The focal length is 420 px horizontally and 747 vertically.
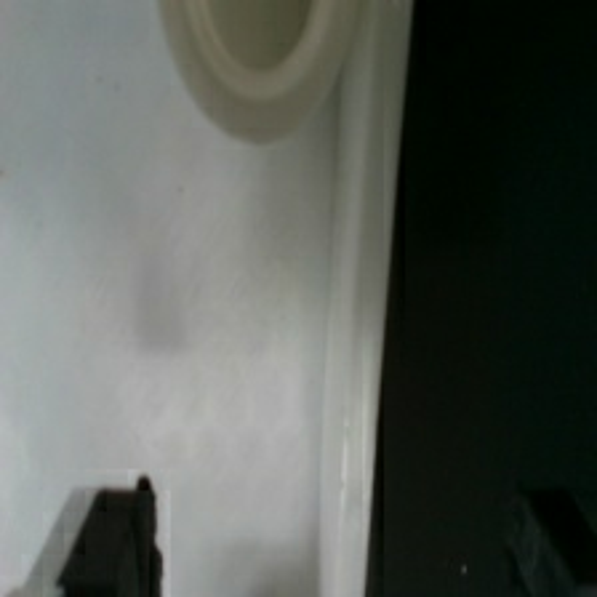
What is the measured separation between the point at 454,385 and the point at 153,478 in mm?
85

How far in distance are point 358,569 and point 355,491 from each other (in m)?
0.015

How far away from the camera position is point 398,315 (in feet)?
0.374

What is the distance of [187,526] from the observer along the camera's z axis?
0.120 metres

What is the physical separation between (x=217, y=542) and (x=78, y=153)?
2.72 inches

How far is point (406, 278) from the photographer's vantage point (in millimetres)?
112

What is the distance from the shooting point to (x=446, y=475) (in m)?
0.126

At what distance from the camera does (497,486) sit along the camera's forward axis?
12.9cm

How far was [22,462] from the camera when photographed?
11.1 cm

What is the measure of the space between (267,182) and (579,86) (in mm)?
80

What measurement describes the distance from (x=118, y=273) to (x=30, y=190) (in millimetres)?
22

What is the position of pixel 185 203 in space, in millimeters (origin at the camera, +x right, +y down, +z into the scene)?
(-28, -12, 102)

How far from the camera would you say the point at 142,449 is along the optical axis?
0.114 metres

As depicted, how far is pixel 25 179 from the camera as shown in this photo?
0.097m

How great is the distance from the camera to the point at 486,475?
128 millimetres

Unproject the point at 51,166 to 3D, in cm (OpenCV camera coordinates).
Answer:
(-5.8, -1.6, 9.7)

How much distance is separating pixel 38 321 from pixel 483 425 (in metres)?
0.121

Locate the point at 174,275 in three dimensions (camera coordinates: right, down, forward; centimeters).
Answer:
(-3.2, -0.3, 10.5)
